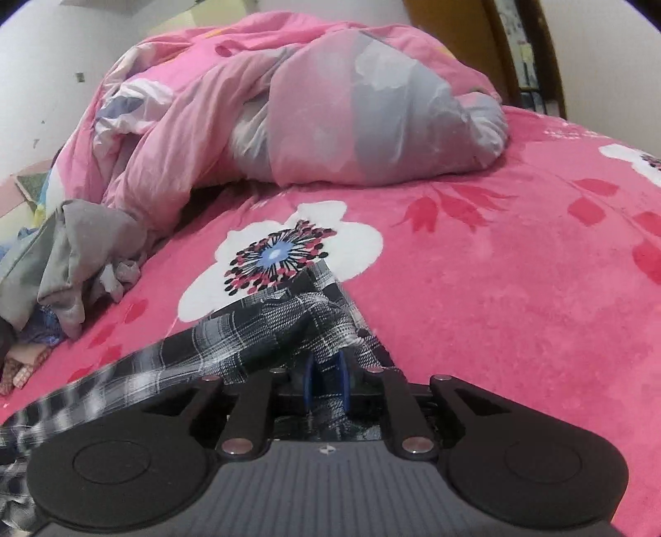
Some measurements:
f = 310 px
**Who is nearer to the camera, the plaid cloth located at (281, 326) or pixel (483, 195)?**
The plaid cloth located at (281, 326) is in front.

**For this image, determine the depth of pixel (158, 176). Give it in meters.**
About 0.461 meters from the camera.

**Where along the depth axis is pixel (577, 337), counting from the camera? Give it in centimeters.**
12.6 centimeters from the camera.

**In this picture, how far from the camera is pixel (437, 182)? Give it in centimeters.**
That's 33.6 centimeters.

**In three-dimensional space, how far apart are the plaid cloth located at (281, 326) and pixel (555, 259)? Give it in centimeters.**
Approximately 19.5 centimeters.

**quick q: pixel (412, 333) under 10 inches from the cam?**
Yes

